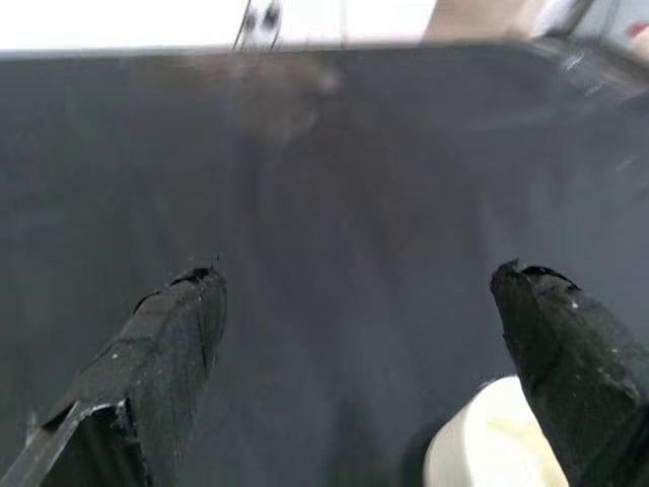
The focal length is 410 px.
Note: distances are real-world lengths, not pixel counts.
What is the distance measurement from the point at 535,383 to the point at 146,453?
0.236 ft

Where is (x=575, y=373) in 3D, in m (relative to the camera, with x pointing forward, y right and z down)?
(0.069, 0.042, 0.023)

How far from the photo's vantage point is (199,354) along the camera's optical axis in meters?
0.082

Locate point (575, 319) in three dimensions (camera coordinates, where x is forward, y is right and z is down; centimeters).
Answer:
(7.3, 4.5, 1.4)

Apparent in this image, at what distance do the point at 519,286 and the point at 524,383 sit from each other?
0.020 meters

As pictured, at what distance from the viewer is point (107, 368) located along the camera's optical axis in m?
0.063

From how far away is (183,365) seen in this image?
0.074 m

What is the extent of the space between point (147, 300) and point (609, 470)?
8.4cm

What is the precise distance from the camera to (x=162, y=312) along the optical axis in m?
0.075

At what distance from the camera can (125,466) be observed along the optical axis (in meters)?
0.059

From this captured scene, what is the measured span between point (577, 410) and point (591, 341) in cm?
1.2

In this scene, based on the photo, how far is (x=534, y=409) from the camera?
83 mm

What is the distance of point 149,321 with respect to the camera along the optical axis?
7.3 centimetres

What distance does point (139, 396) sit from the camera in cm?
6.1

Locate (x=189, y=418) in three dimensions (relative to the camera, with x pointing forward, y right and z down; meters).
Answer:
(0.076, -0.026, 0.033)

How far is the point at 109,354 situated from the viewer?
0.066 meters

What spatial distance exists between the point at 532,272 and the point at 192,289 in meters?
0.075
